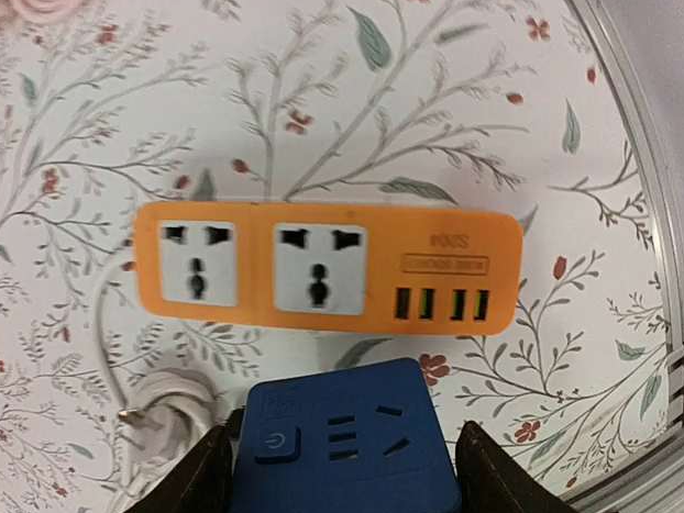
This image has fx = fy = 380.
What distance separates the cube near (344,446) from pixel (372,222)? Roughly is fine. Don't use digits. eight centimetres
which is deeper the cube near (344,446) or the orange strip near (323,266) the orange strip
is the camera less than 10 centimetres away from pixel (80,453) no
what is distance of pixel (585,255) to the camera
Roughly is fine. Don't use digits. sixteen centimetres
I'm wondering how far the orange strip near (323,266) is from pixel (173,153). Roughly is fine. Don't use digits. ten centimetres
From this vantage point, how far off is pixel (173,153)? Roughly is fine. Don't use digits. seventeen centimetres
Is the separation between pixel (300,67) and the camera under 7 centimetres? no
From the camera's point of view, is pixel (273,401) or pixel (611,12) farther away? pixel (611,12)
